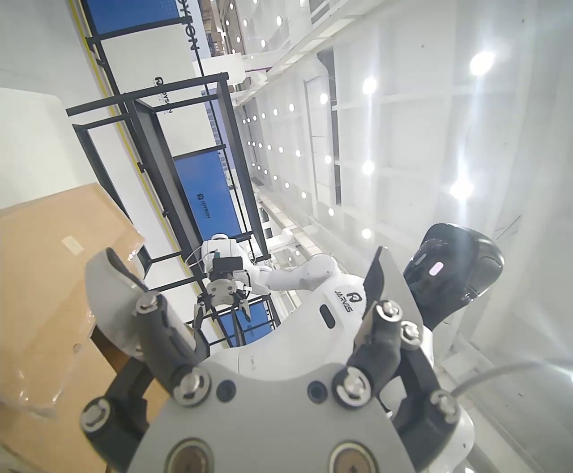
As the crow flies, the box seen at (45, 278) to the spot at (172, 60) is 3.09 meters.
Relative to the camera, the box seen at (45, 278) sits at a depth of 0.17 meters.
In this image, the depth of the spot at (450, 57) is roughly 3.22 meters.
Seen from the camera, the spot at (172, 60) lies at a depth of 2.28 meters.
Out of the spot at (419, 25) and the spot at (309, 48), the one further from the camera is the spot at (309, 48).
